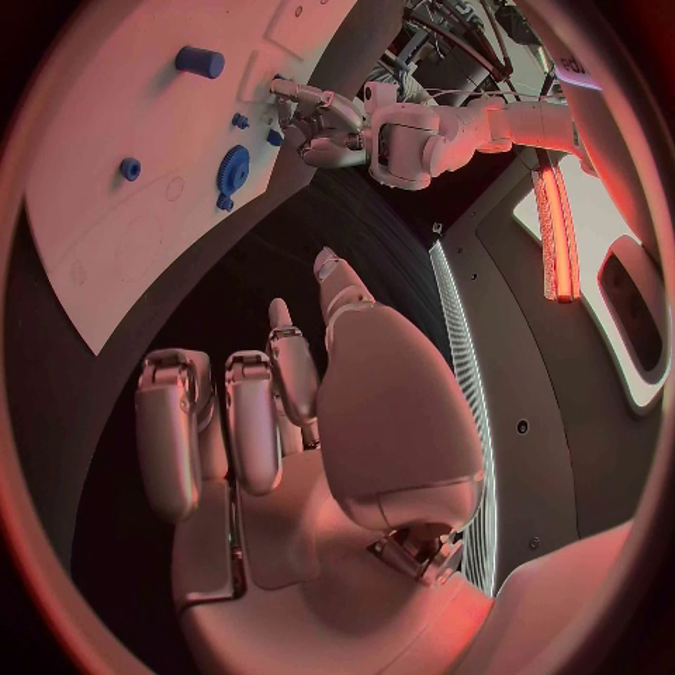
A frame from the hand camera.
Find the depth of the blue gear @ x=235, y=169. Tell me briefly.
I'd estimate 0.2 metres.
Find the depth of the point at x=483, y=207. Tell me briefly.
I'd estimate 1.9 metres.
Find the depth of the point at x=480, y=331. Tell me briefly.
I'd estimate 1.3 metres.
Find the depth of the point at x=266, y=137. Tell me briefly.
I'd estimate 0.2 metres.
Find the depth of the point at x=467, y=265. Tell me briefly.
I'd estimate 1.7 metres.
